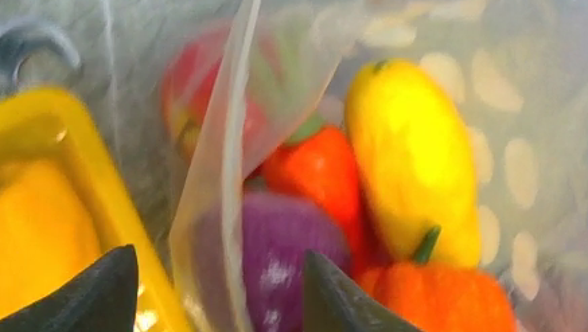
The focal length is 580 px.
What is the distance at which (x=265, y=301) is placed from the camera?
0.714ft

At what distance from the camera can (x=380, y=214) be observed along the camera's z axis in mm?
279

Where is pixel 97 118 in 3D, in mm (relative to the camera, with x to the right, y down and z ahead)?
(-108, -26, 311)

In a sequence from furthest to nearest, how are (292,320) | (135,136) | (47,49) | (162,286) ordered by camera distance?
(135,136) > (47,49) > (162,286) > (292,320)

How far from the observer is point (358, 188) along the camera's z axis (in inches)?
11.25

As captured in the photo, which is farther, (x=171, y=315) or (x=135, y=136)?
(x=135, y=136)

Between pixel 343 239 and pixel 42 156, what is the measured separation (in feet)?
0.455

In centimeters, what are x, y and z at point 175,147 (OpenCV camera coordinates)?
(-6.9, -1.1, 33.3)

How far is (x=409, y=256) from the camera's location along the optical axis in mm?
274

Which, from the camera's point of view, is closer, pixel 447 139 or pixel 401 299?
pixel 401 299

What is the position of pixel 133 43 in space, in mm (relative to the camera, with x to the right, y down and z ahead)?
(-90, -68, 322)

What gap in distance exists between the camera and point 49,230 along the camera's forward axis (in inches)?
9.03

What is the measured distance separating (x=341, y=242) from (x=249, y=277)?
0.152ft

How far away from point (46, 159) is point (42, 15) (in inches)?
3.52

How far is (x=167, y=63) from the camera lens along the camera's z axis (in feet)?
1.092

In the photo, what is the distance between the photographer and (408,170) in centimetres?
27.0

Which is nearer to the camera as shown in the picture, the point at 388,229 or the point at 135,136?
the point at 388,229

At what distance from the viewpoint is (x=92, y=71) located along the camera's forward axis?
12.18 inches

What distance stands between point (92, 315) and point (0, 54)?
22.9 cm

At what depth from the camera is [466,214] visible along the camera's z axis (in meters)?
0.275

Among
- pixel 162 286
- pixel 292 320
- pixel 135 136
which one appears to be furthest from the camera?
pixel 135 136

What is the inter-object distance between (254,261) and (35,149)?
11.4cm

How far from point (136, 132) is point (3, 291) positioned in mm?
125
